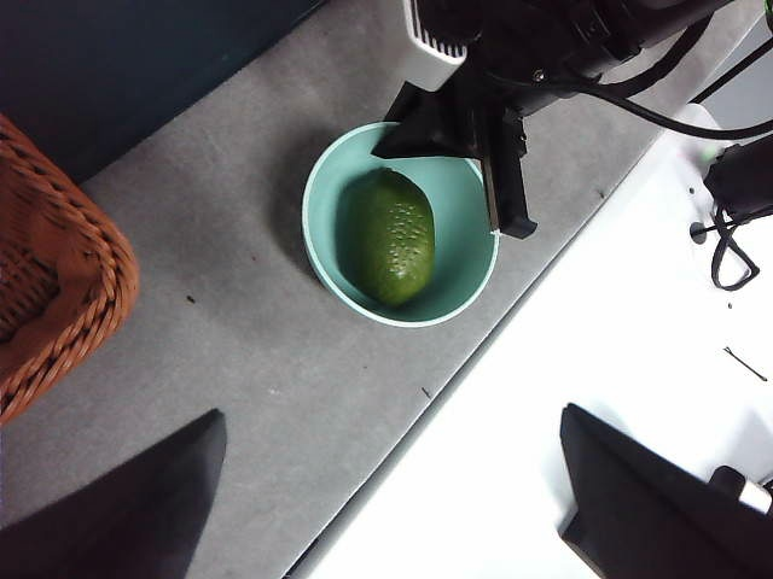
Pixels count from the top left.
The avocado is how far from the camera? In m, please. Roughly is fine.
0.32 metres.
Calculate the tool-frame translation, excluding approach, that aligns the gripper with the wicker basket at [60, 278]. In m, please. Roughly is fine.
0.17 metres to the left, 0.02 metres down.
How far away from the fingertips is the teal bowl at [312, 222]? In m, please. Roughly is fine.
0.21 metres.
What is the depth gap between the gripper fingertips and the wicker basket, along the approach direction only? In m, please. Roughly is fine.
0.16 metres.
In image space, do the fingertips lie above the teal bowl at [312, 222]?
No.
